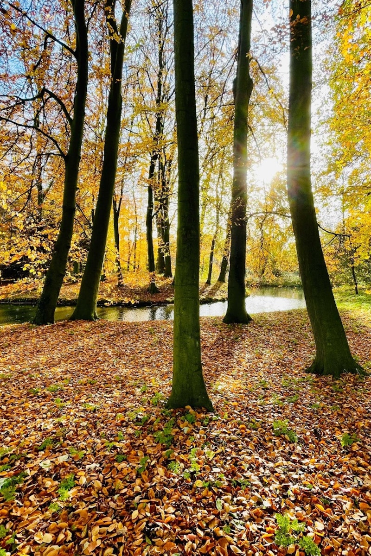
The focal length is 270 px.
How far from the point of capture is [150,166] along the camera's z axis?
1836 cm

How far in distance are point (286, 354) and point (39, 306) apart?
8.04 metres

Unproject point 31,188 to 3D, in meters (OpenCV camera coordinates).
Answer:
(-4.87, -2.84, 8.55)

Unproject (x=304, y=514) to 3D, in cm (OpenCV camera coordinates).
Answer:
(109, 217, 247)

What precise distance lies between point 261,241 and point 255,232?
169cm

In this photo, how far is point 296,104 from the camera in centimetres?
525

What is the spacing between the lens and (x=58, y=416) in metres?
3.92

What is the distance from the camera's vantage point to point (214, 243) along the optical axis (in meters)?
20.8

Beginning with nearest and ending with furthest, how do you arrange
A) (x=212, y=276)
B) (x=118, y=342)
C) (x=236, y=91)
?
(x=118, y=342) → (x=236, y=91) → (x=212, y=276)

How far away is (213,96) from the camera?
13.2 m

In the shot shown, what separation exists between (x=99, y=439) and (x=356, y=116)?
34.5 feet

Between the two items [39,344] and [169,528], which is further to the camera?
[39,344]

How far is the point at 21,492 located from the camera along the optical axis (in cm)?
266

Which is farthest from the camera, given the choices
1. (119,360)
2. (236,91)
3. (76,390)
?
(236,91)

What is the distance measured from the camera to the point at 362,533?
2314 mm

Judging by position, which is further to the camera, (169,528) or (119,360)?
(119,360)

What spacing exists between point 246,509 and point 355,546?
879 millimetres

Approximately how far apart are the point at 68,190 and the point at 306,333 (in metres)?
9.22

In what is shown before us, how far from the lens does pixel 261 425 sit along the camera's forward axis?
378 centimetres

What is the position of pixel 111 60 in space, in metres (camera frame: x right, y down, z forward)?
(-2.72, -8.00, 9.91)

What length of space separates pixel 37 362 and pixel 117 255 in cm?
667

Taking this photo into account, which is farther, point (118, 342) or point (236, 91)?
point (236, 91)

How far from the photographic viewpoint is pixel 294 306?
61.4 ft
